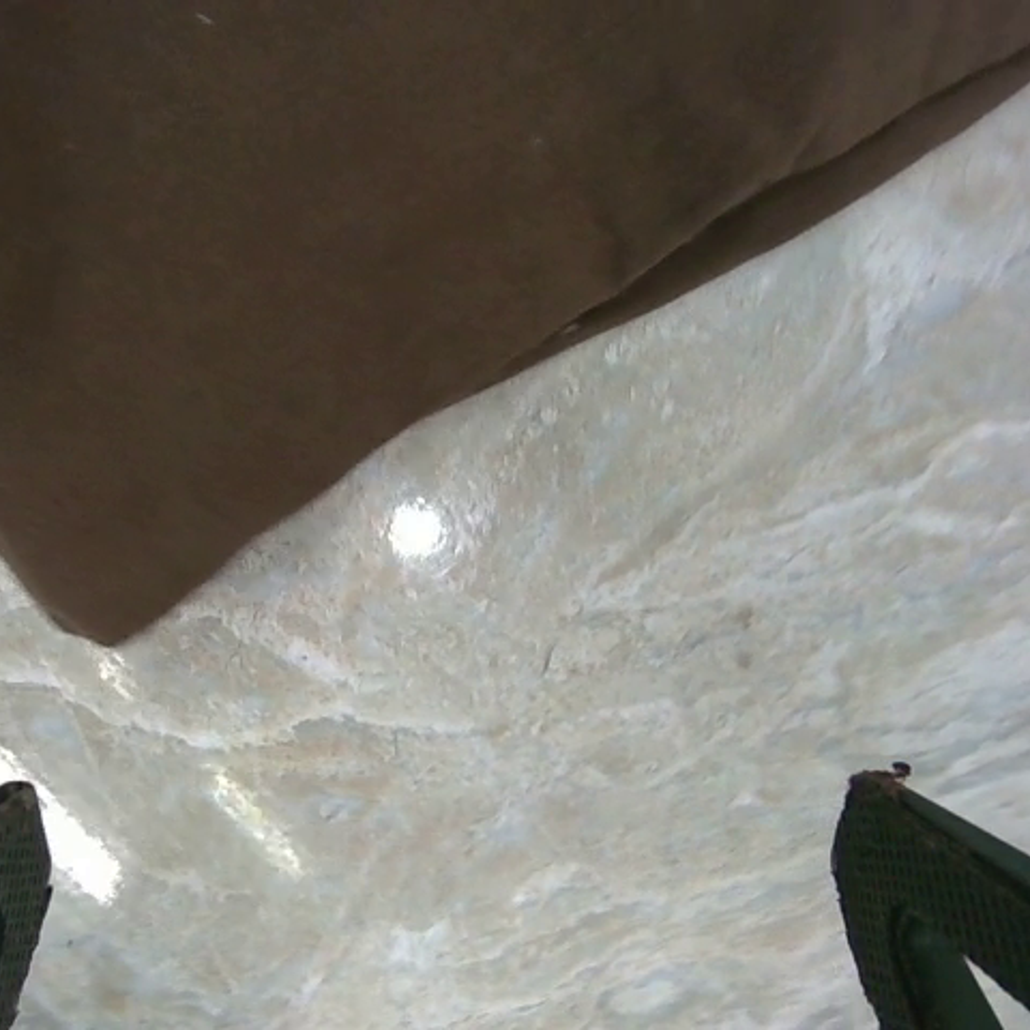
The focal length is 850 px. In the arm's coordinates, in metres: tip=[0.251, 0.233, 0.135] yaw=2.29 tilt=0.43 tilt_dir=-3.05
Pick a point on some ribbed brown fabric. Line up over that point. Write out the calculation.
Ribbed brown fabric: pixel (131, 262)
Spot straight below the gripper: (307, 600)
Error right in the image ≈ -0.039 m
Error up in the image ≈ 0.083 m
Image right, in the arm's axes = (cos(yaw), sin(yaw)) = (cos(2.29), sin(2.29)) = (-0.659, 0.752)
Image up, in the arm's axes = (-sin(yaw), cos(yaw)) = (-0.752, -0.659)
Move = error right × image right + error up × image up = -0.039 × (-0.659, 0.752) + 0.083 × (-0.752, -0.659) = (-0.037, -0.084) m
Goal = tip + move = (0.251, 0.233) + (-0.037, -0.084) = (0.214, 0.149) m
Length of the move = √((-0.037)² + (-0.084)²) = 0.092 m
Lined up before moving (within 0.02 m)? 0.092 ≥ 0.02, so no
